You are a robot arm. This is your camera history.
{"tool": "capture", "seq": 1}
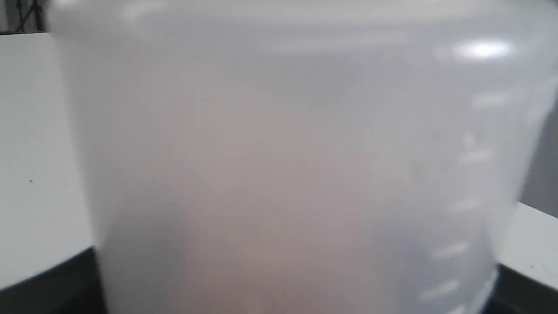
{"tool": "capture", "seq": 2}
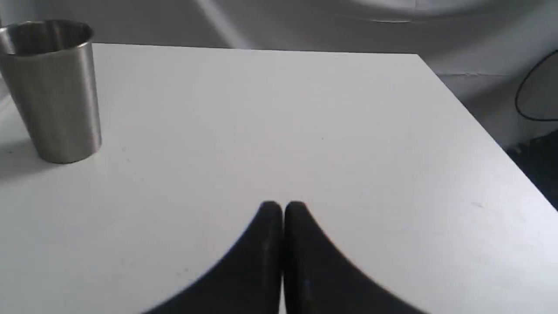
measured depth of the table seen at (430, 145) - 48.6 cm
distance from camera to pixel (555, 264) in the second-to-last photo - 27.5 cm
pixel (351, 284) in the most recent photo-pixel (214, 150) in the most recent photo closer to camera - pixel (351, 284) in the most recent photo
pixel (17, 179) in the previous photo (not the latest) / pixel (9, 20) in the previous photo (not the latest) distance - 295.9 cm
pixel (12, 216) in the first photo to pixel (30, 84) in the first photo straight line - 24.7 cm
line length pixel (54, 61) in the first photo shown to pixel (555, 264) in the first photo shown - 57.6 cm
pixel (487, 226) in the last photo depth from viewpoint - 37.7 cm
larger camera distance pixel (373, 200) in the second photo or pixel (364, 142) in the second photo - pixel (364, 142) in the second photo
